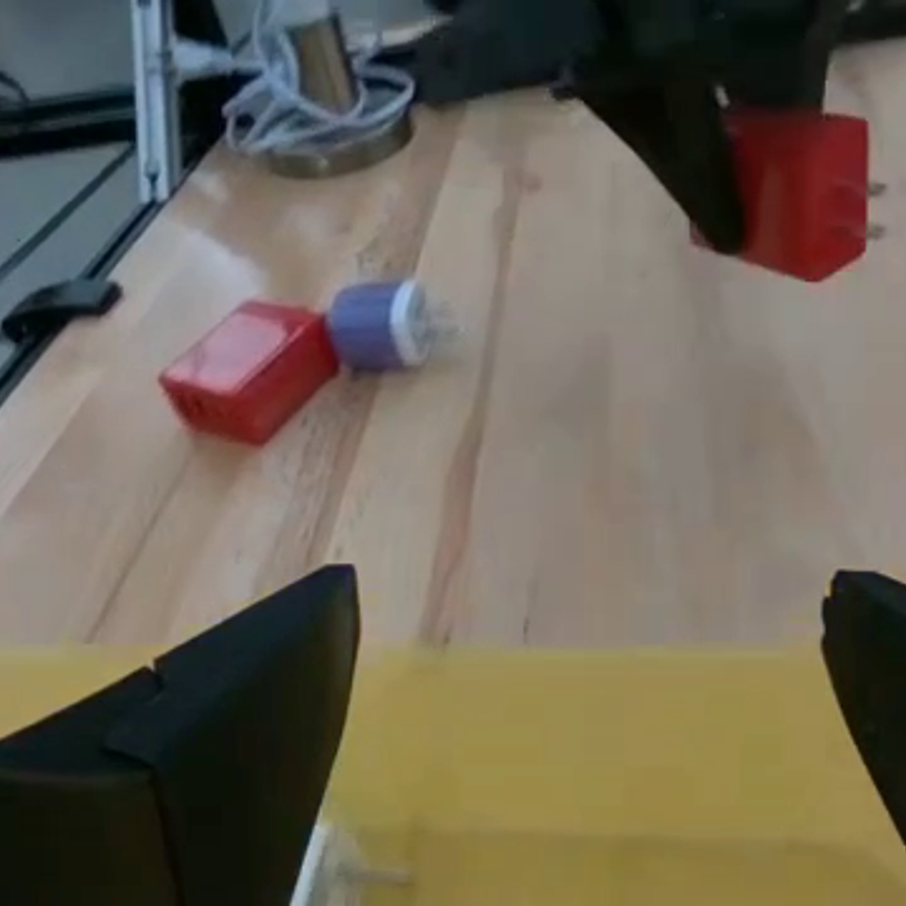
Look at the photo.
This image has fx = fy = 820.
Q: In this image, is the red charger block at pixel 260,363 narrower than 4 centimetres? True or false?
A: false
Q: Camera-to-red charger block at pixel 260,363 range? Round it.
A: 31 centimetres
